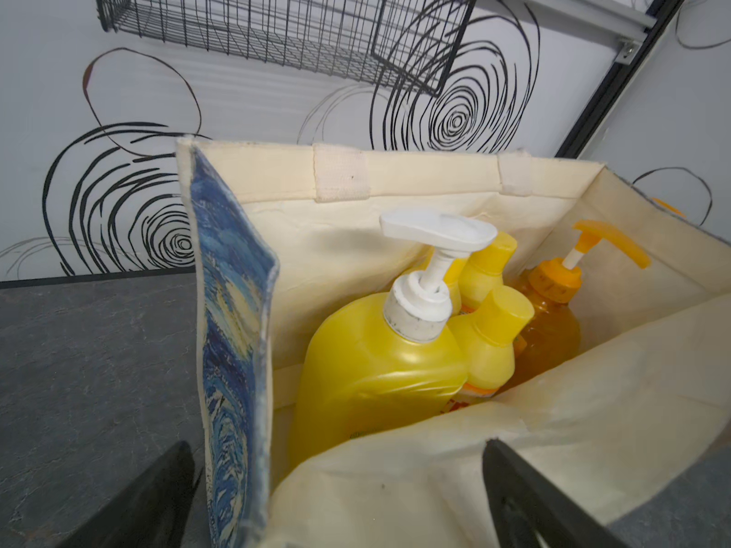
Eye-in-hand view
<question>If the yellow pump bottle at (x=375, y=360) is struck on the side facing toward the amber pump bottle at (x=552, y=326), which way does it get knocked from the camera's view, right or left?</question>
<answer>left</answer>
<question>To move the amber pump bottle at (x=552, y=326) to the centre of the picture, should it be slid right or left?</question>
<answer>left</answer>
<question>Would it be accurate to say the yellow pump bottle at (x=375, y=360) is farther from the camera than the amber pump bottle at (x=552, y=326)?</question>
<answer>no</answer>
<question>Suppose one were moved onto the camera's line of sight to the other, both keeping their distances. Which of the amber pump bottle at (x=552, y=326) or the yellow pump bottle at (x=375, y=360) would be blocked?</question>
<answer>the amber pump bottle</answer>
